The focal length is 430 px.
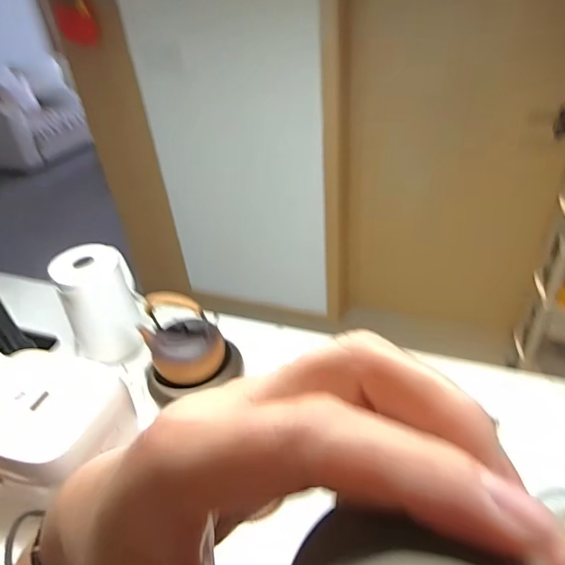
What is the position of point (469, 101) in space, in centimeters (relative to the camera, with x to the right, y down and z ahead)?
(72.0, -69.7, 167.1)

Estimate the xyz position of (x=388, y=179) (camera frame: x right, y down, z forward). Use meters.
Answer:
(0.473, -0.457, 1.933)

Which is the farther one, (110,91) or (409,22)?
(110,91)

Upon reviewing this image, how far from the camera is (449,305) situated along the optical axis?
6.797ft

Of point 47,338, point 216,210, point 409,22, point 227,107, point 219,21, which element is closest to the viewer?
point 47,338

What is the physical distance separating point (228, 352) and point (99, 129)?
67.40 inches

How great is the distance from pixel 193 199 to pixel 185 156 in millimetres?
216

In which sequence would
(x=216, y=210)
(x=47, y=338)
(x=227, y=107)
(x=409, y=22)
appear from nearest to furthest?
(x=47, y=338)
(x=409, y=22)
(x=227, y=107)
(x=216, y=210)

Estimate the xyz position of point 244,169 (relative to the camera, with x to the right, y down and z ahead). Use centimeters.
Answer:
(-18.6, -55.1, 211.0)

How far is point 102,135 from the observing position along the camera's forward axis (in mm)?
2166

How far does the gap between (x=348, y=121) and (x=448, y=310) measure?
996 mm

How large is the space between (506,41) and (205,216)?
1466 millimetres

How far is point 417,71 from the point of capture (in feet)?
5.49

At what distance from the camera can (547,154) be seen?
1602 mm

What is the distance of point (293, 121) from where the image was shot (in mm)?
1954

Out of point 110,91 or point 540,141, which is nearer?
point 540,141

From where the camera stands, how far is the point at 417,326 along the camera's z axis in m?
2.17

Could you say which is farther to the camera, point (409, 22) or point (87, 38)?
point (87, 38)

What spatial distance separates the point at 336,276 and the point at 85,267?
1281 mm

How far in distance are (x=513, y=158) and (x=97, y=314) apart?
159.1 cm

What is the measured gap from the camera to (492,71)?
158.3 centimetres

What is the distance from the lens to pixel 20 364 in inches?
32.09

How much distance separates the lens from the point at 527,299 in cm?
182.4
